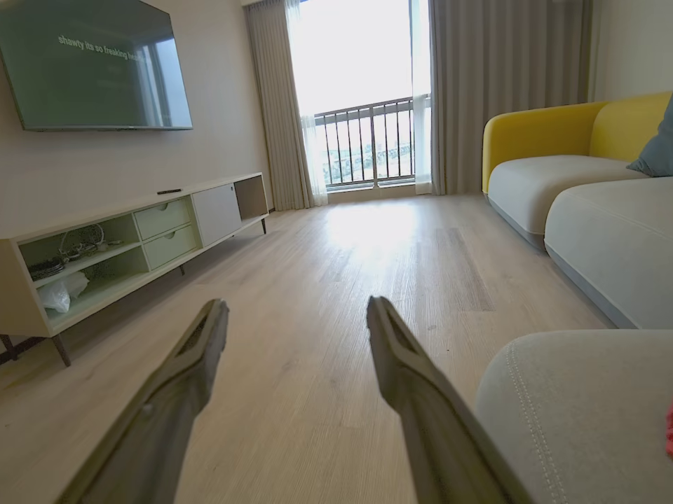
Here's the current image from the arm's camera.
For the low TV cabinet located at x=125, y=245 and the grey seat located at x=582, y=407, which is farther from the camera?
Answer: The low TV cabinet
Depth of the screen located at x=92, y=62 from the viewer?
Answer: 5.1 feet
What is the depth value of the spot at x=666, y=387?
Answer: 1.2 feet
Give me the depth of the spot at x=233, y=22.
Answer: 10.3 feet
How far does the low TV cabinet located at x=125, y=245 sit from the grey seat located at x=582, y=407?
Answer: 5.2 feet
Order the spot at x=256, y=176 and the spot at x=521, y=260 by distance to the camera: which is closest?
Answer: The spot at x=521, y=260
